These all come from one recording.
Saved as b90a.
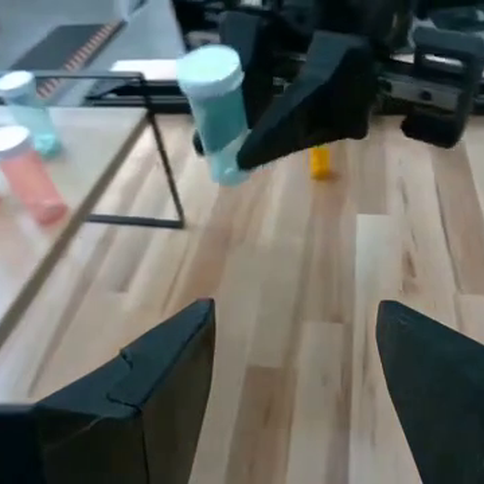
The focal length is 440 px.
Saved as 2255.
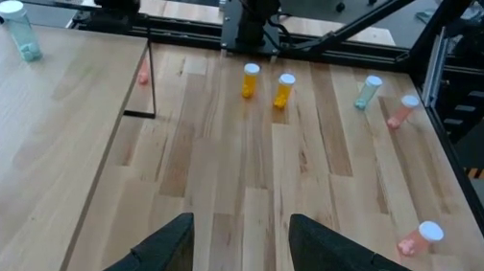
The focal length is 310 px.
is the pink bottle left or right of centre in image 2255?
right
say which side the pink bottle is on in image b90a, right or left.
left
